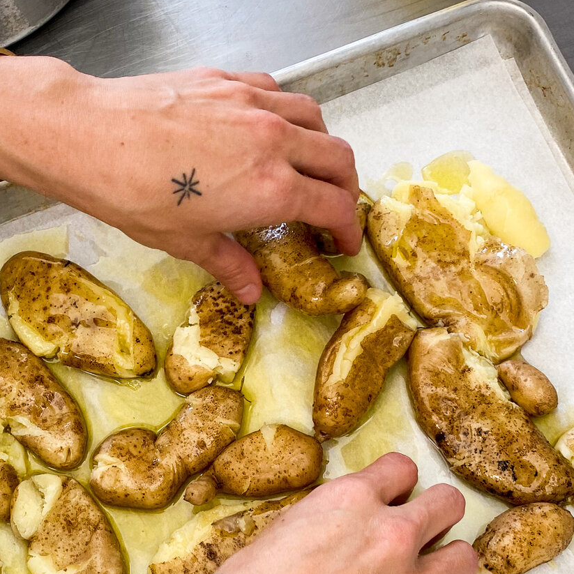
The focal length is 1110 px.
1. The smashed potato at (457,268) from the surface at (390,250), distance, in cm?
3.5cm.
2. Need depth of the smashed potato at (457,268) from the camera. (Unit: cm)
55.6cm.
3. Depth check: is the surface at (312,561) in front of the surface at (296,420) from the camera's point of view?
Yes.
